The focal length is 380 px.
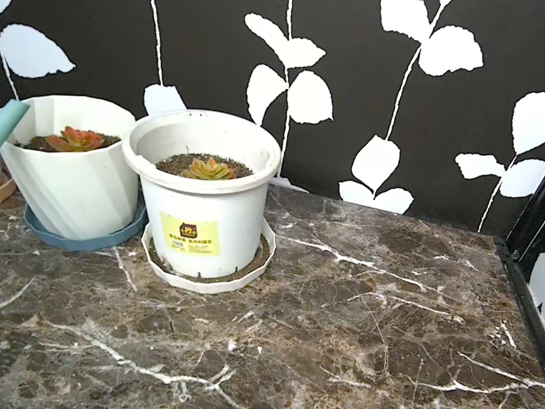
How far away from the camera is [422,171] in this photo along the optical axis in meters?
0.65

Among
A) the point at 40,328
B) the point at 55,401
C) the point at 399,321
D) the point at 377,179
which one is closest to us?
the point at 55,401

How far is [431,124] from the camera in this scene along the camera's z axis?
1.979 feet

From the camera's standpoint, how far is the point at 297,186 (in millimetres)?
715

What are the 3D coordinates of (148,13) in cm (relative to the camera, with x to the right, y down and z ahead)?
(-16.9, -25.2, 63.2)

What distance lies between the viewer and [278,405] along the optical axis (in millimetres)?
364

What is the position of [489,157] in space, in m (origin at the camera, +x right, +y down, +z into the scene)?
(0.377, -0.077, 0.605)

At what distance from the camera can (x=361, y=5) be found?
0.55m

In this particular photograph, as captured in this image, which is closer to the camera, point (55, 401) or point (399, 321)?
point (55, 401)

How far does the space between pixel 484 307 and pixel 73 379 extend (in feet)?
1.66

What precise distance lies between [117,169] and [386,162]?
412mm

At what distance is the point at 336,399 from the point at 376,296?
162 mm

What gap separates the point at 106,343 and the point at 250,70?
1.375 ft

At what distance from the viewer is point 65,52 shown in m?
0.69

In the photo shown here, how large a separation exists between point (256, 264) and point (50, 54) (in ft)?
1.53

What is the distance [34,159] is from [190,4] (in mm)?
307

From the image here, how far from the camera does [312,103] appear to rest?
2.087 ft

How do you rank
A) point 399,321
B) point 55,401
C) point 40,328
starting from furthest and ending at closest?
1. point 399,321
2. point 40,328
3. point 55,401

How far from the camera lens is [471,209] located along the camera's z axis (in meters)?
0.66

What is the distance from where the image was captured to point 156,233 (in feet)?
1.58

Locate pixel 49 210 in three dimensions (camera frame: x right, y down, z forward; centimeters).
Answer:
(-24.3, 1.2, 48.5)

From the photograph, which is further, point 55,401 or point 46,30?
point 46,30

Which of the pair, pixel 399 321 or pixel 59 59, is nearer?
pixel 399 321
